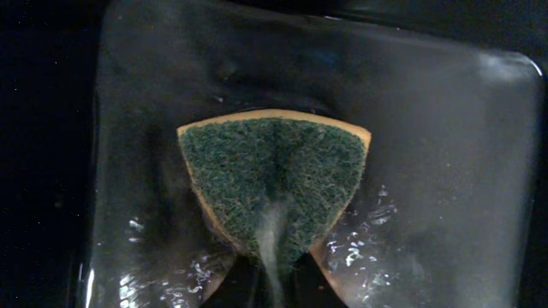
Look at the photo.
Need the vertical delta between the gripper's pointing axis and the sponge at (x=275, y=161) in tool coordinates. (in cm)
up 3.4
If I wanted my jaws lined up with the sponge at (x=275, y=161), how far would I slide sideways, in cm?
right 0.1
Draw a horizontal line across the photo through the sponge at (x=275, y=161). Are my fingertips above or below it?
below
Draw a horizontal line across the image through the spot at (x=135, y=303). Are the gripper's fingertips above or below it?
above
